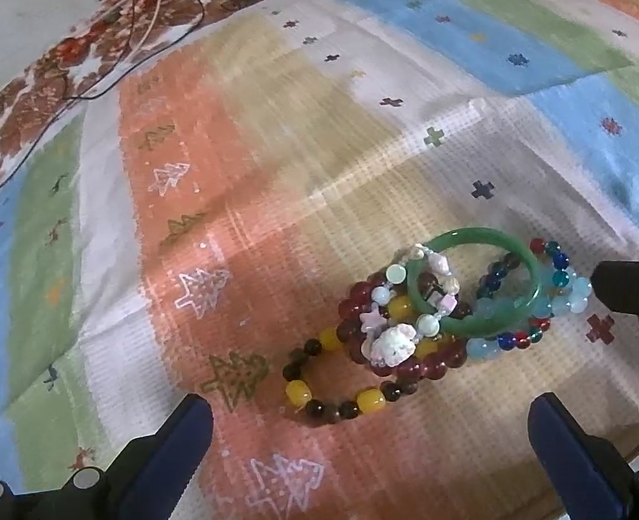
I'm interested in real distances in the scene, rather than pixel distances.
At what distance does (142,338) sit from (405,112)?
25.3 centimetres

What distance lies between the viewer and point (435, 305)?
18.3 cm

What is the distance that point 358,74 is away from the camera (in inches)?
13.05

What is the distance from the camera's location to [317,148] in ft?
0.953

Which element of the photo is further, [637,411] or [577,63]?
[577,63]

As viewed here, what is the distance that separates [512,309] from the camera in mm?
177

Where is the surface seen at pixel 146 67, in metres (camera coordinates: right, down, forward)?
(-0.254, -0.276, 0.474)

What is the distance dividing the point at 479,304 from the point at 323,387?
0.304 ft

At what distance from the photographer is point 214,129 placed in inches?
13.45

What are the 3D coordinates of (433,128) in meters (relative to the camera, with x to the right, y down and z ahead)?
(0.081, -0.098, 0.267)

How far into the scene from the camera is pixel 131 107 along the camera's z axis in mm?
415

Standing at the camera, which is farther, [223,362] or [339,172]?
[339,172]

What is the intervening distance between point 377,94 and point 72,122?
44.2 cm

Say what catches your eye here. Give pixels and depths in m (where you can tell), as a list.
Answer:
- green bangle (474, 281)
- pale blue bead bracelet (542, 306)
- yellow-and-brown bead bracelet (337, 394)
- striped cloth (250, 138): 0.321 m
- dark red bead bracelet (415, 363)

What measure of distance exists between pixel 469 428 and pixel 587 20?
1.598 feet

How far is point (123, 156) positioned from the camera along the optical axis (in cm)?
36.3

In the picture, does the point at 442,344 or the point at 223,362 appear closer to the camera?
the point at 442,344

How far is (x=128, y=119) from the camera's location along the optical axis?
400mm
